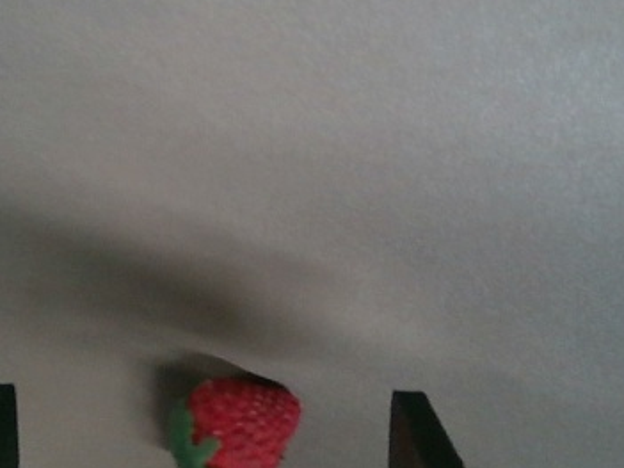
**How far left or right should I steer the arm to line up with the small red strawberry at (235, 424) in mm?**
7 mm to the right

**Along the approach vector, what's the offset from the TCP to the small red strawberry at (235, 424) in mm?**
9 mm

